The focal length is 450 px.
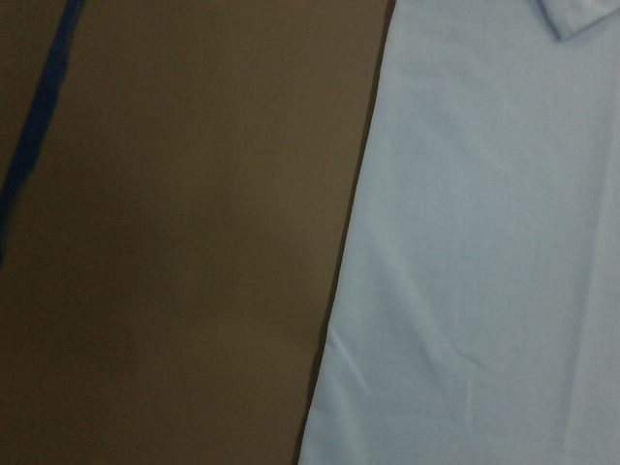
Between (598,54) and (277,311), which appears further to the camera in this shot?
(598,54)

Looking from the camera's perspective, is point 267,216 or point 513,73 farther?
point 513,73

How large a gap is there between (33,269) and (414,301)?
0.176 meters

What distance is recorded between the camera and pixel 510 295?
23.6 centimetres

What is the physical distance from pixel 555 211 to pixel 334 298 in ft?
0.429

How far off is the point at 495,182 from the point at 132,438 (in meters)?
0.215

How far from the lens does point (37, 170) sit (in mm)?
197

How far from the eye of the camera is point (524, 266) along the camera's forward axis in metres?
0.239

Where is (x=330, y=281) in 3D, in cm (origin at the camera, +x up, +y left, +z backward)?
(-2.2, -1.0, -21.9)

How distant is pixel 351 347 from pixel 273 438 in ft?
0.182

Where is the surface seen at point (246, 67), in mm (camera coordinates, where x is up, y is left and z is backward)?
(81, 31, -216)

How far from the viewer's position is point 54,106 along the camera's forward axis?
199 millimetres

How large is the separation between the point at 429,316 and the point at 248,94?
0.141m

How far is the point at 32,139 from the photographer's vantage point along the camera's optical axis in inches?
7.75

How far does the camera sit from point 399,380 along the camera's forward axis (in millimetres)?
223

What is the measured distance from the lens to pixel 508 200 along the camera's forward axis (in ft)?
0.782

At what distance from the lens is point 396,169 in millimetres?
228

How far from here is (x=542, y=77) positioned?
9.67 inches

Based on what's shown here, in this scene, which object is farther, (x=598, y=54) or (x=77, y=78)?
(x=598, y=54)

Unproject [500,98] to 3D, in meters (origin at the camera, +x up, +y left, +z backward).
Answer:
(0.073, -0.101, -0.240)
